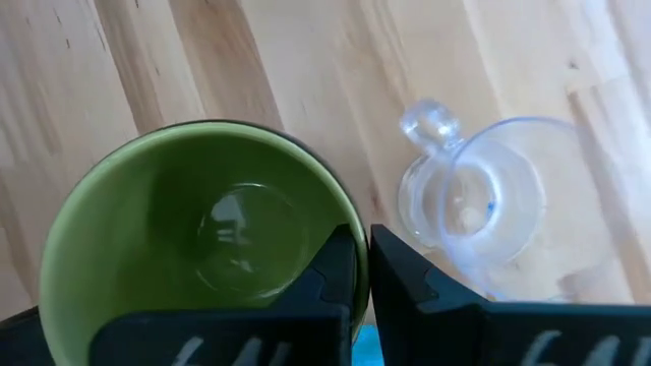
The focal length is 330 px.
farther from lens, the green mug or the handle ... The handle.
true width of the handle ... 37mm.
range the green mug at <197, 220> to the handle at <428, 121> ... 151mm.
